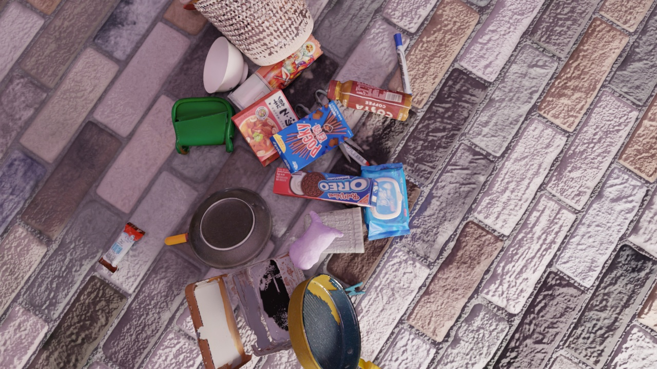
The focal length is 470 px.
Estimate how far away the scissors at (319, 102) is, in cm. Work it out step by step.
Edge pixels: (299, 103), (360, 164)
Physical size across the line of sight ≈ 18.4 cm
Size in pixels = √((360 − 299)² + (164 − 103)²) = 86 px
Depth = focal length × physical size / size in pixels = 470 × 18.4 / 86 = 100.6 cm
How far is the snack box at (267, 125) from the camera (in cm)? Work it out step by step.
Edge pixels: (246, 107), (279, 156)
Physical size across the line of sight ≈ 12.0 cm
Size in pixels = √((279 − 246)² + (156 − 107)²) = 59 px
Depth = focal length × physical size / size in pixels = 470 × 12.0 / 59 = 95.6 cm
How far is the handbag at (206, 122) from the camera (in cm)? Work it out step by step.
Edge pixels: (172, 124), (234, 124)
Physical size across the line of sight ≈ 13.0 cm
Size in pixels = 234 − 172 = 62 px
Depth = focal length × physical size / size in pixels = 470 × 13.0 / 62 = 98.5 cm
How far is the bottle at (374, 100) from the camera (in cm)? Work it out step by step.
Edge pixels: (328, 88), (410, 109)
Physical size across the line of sight ≈ 17.8 cm
Size in pixels = √((410 − 328)² + (109 − 88)²) = 85 px
Depth = focal length × physical size / size in pixels = 470 × 17.8 / 85 = 98.4 cm
